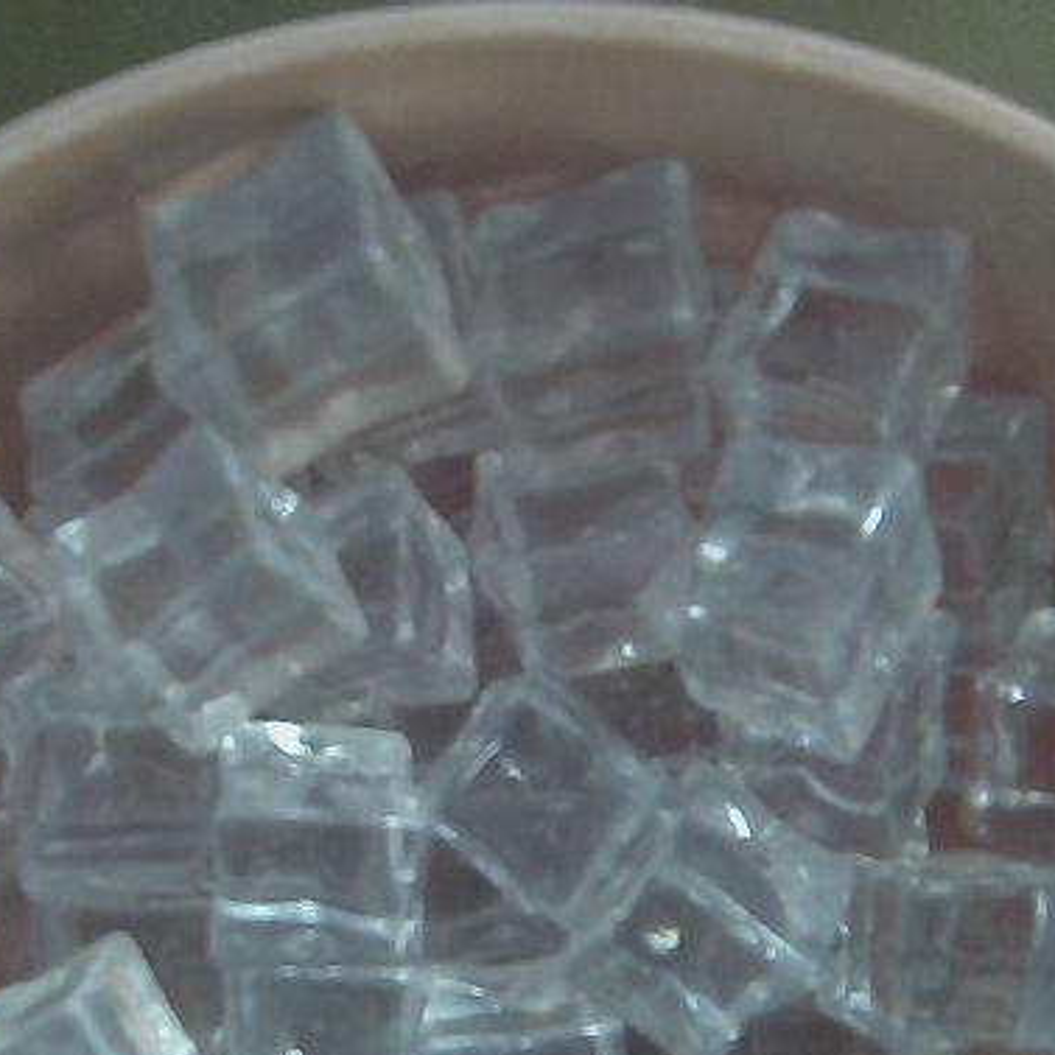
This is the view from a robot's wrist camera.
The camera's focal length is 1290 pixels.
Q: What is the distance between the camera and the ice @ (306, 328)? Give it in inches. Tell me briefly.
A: In camera coordinates, the ice @ (306, 328) has a depth of 4.8 inches.
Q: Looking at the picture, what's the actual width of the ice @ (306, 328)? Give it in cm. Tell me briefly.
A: Measured across, the ice @ (306, 328) comes to 2.9 centimetres.
